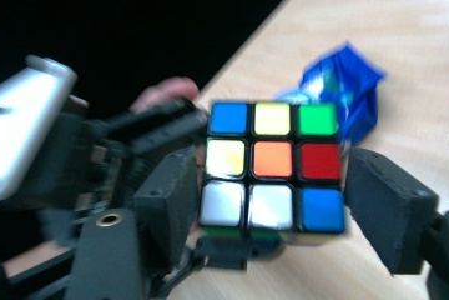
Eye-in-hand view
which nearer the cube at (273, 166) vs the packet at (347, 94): The cube.
